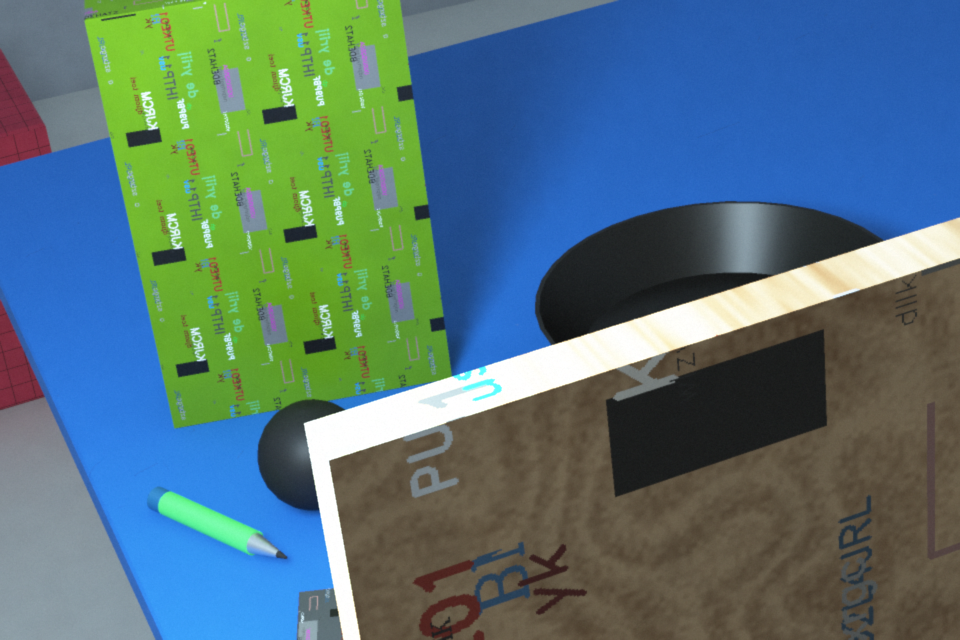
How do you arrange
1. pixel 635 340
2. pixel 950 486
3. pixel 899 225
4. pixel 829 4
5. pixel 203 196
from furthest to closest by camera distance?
pixel 829 4 > pixel 899 225 > pixel 203 196 > pixel 950 486 > pixel 635 340

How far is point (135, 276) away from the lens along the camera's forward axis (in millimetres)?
1584

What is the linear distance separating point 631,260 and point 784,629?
2.716 feet

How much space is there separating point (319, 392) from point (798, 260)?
1.110 ft

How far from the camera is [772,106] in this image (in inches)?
67.24

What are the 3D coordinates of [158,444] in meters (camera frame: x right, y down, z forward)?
(-0.206, 0.080, 1.389)

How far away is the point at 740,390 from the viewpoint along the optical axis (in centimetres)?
61.2

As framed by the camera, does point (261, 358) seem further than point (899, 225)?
No

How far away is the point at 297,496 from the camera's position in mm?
1277

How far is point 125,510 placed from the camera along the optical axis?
1330 mm

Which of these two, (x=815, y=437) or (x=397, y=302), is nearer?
(x=815, y=437)

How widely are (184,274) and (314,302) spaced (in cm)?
8.5

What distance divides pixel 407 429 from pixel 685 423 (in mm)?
84

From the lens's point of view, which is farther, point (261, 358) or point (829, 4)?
point (829, 4)

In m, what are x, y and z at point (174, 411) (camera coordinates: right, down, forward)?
(-0.197, 0.059, 1.395)

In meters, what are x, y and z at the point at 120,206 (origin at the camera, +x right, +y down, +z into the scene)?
(-0.280, -0.088, 1.683)

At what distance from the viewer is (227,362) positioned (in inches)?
54.45

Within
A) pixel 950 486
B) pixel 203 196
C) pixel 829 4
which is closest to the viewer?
pixel 950 486

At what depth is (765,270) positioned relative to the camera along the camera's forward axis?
1.480 metres

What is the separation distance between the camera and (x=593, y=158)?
65.55 inches

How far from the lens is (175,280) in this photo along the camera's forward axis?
134.8 cm

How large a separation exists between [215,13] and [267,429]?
247mm

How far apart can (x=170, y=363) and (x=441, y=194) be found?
1.105ft
